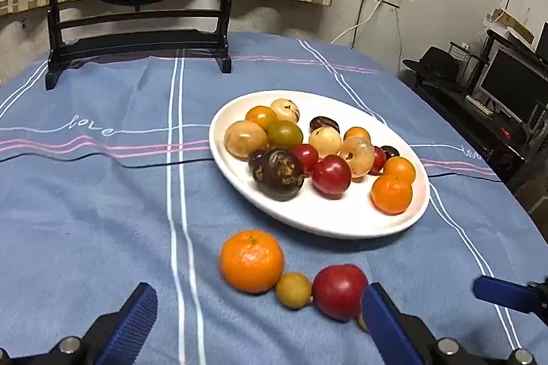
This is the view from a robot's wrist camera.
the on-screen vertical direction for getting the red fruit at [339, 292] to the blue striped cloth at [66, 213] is up
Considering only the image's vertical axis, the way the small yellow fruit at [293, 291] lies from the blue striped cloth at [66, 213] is down.
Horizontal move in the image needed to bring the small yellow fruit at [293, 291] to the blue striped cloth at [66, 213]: left.
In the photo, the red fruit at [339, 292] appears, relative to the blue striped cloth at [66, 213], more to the right.
